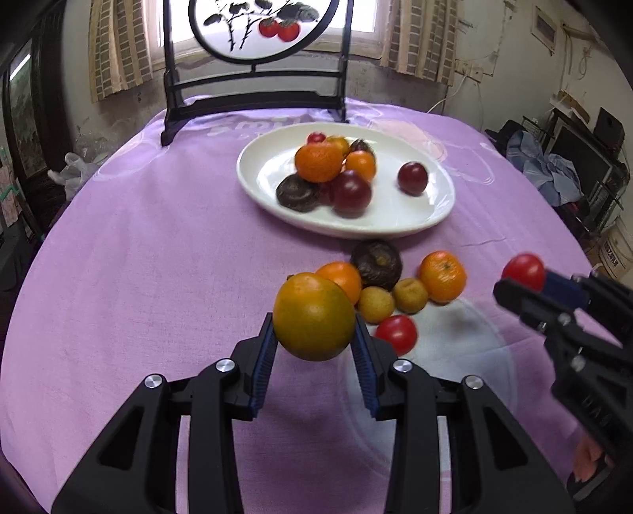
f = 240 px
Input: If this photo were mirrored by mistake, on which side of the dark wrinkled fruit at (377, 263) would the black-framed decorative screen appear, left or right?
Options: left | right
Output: right
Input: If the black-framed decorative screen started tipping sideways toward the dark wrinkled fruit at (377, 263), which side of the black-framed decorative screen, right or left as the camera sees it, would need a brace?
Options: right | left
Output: right
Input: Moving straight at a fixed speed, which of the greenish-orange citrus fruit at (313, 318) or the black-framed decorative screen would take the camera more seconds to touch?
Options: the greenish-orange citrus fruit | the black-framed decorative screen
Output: the black-framed decorative screen
